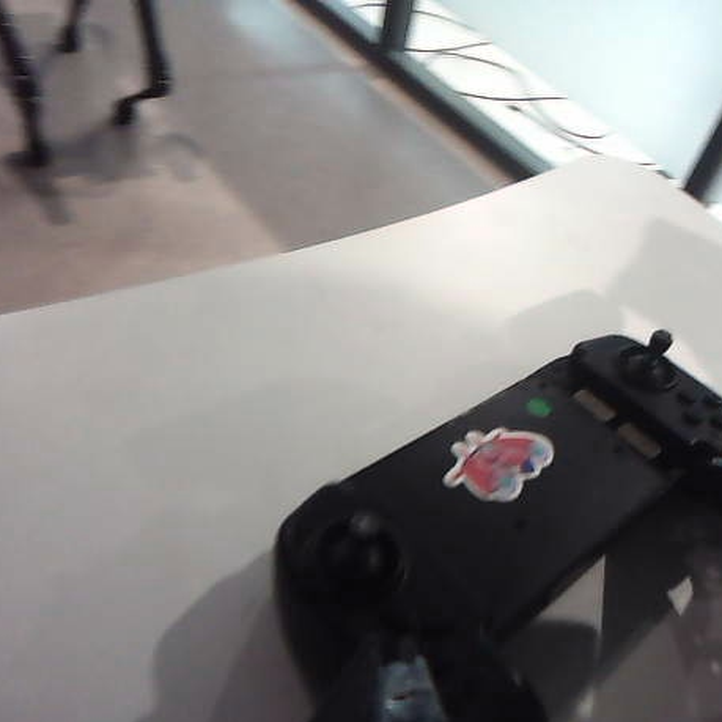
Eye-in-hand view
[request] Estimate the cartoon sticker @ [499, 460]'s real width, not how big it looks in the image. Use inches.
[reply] Just about 1.4 in.
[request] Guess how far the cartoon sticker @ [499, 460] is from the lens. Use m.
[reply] Somewhere near 0.294 m.
